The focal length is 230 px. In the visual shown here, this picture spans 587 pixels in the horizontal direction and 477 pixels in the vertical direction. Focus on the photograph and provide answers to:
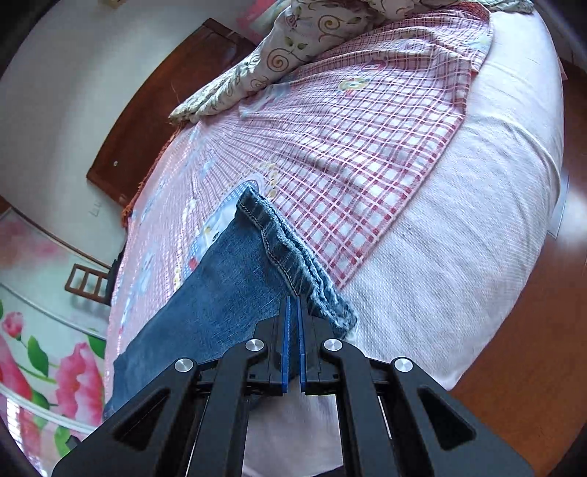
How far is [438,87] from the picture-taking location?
0.122 m

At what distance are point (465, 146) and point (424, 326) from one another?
0.360 feet

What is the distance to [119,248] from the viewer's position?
5.778 ft

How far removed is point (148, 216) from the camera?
2.598ft

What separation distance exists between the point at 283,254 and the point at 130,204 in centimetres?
160.1

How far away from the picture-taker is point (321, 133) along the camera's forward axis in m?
0.192

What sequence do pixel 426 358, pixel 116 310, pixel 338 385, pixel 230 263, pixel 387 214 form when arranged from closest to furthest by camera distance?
pixel 338 385
pixel 426 358
pixel 387 214
pixel 230 263
pixel 116 310

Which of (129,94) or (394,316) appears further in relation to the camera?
(129,94)

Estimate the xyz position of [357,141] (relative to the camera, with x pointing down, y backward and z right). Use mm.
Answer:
(-82, -159, 50)

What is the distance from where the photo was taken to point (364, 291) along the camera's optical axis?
0.115 m

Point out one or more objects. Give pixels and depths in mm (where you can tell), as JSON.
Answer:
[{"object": "white textured cover", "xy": [458, 257], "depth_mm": 90}, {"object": "pants", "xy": [219, 294], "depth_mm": 176}, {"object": "wooden floor", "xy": [531, 348]}, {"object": "stitched leg hem", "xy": [290, 257], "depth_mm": 139}]

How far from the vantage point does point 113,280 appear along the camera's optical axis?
48.41 inches

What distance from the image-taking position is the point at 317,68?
27.9cm

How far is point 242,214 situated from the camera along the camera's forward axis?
18.3 cm

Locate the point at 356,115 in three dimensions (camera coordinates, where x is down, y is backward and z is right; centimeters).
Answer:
(-11.5, -17.2, 5.6)

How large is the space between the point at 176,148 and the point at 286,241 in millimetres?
1185

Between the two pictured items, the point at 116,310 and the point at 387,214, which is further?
the point at 116,310

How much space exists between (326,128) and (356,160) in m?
0.064
